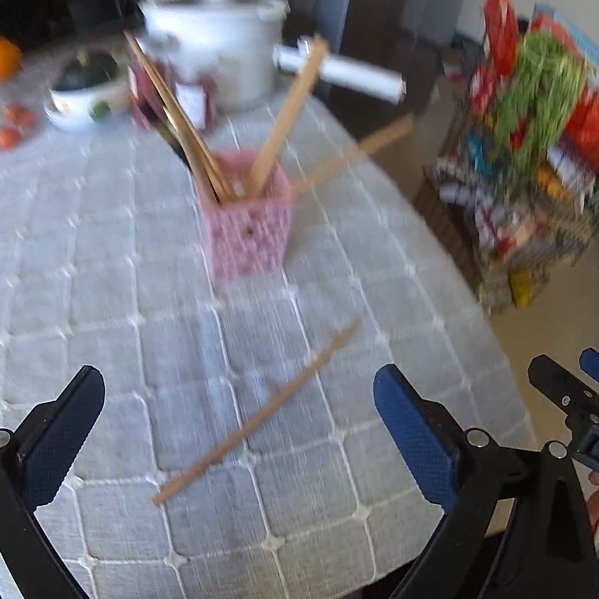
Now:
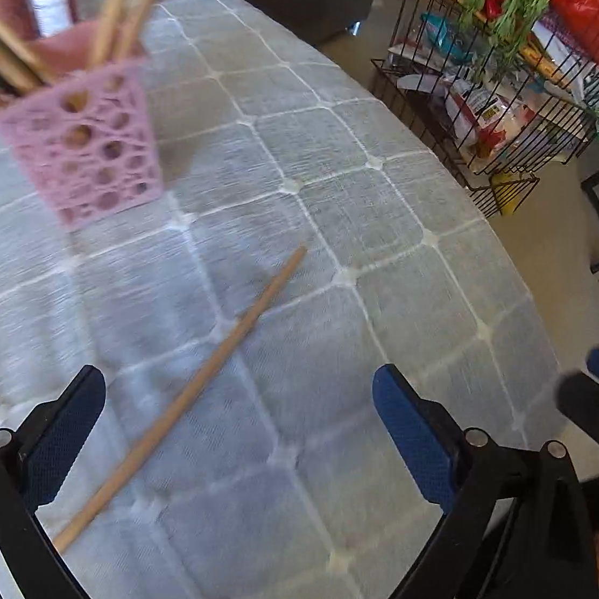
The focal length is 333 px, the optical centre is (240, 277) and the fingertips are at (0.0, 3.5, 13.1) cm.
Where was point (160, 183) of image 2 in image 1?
[279, 264]
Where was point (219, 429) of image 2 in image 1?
[301, 415]
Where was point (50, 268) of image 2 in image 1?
[200, 306]
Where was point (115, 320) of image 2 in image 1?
[245, 344]
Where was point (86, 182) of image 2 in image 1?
[239, 258]
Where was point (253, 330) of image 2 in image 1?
[327, 361]
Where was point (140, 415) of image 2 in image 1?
[254, 402]
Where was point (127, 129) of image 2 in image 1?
[275, 234]
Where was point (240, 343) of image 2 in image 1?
[319, 367]
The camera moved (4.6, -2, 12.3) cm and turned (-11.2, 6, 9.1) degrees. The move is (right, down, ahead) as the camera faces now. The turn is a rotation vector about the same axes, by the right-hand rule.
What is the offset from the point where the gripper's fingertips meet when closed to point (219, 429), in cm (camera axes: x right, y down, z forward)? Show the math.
Same point in image 1: (301, 415)
Lens distortion: small
Corrected for the turn = (301, 415) rotated by (11.2, -6, -9.1) degrees = (278, 335)
Shift in y = 335 - 429 = -94 px
Pixels from centre = 335 - 277 = 58 px
Depth = (focal length * move down - pixels from centre * move ahead) / shift = (333 * (-2) - 58 * 12.3) / (-94) = (-666 - 713.4) / (-94) = -1379.4 / (-94) = 14.7 cm
Right of the camera: about -1.0 cm
Down from the camera: about 7.3 cm
From the fingertips = (right, down, depth) - fingertips = (-1.0, 7.3, 14.7) - (0.0, 3.5, 13.1) = (-1.0, 3.8, 1.6) cm
Between the fingers? no
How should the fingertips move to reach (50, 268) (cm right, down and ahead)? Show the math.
Same point in image 1: (200, 306)
Lens distortion: too large to triangulate
Depth by eye: about 17.9 cm
Right of the camera: about -11.6 cm
Down from the camera: about -0.6 cm
From the fingertips = (right, down, depth) - fingertips = (-11.6, -0.6, 17.9) - (0.0, 3.5, 13.1) = (-11.6, -4.1, 4.8) cm
Between the fingers? no
